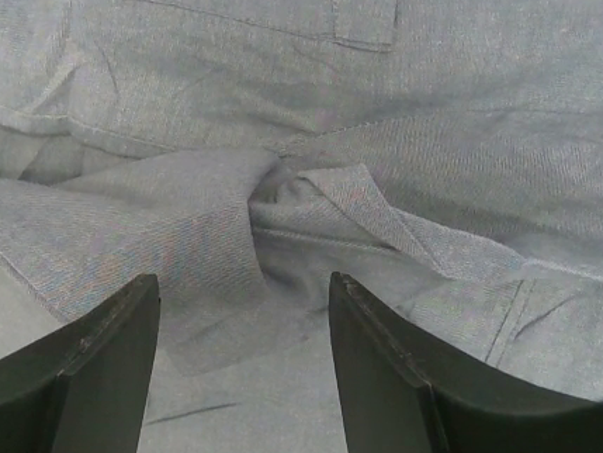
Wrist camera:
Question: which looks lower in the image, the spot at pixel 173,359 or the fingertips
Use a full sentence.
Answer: The spot at pixel 173,359 is lower in the image.

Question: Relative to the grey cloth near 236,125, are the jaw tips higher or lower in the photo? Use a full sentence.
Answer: In the photo, the jaw tips appear lower than the grey cloth near 236,125.

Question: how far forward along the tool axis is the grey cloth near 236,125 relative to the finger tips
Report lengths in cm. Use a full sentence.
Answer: To be level with the grey cloth near 236,125, the gripper must still advance 9.8 cm.

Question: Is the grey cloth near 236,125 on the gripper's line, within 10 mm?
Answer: no

